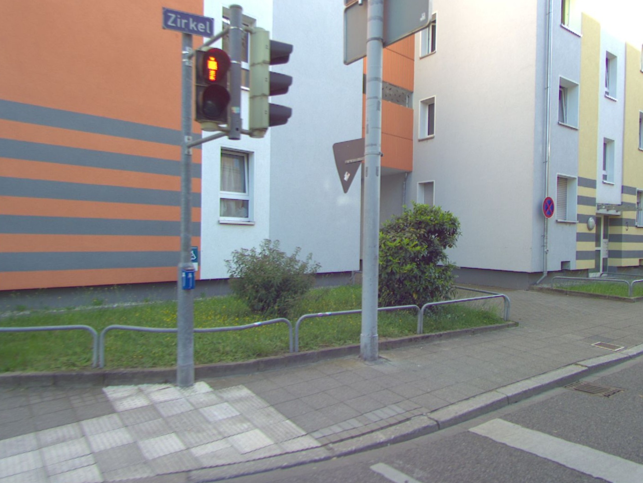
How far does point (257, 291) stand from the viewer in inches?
268

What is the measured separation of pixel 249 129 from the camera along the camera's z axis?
3959mm

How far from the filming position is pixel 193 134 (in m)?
4.64

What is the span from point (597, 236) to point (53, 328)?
1523cm

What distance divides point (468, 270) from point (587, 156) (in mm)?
5016

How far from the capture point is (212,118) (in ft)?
12.0

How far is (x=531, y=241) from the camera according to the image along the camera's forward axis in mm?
12656

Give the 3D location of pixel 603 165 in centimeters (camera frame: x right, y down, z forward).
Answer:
(931, -240, 1508)

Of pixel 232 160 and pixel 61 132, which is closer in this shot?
pixel 61 132

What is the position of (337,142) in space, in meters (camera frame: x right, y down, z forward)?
(0.23, -1.34, 6.47)

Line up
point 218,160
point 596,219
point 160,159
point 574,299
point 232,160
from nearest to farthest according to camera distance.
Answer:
point 160,159 → point 218,160 → point 232,160 → point 574,299 → point 596,219

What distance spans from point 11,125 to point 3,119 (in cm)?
12

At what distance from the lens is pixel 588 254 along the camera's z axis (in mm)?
14454

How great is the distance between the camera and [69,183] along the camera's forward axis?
25.0 ft

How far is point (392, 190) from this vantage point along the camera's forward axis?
56.2 ft

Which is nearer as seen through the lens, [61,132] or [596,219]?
[61,132]

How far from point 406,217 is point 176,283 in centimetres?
463

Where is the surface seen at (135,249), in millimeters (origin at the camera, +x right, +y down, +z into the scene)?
(-3403, 141, 8357)

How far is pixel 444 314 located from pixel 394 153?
8823 mm

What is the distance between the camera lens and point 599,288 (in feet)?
39.5

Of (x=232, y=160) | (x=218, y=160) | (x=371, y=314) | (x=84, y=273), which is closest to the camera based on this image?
(x=371, y=314)

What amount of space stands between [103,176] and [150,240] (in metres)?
1.35
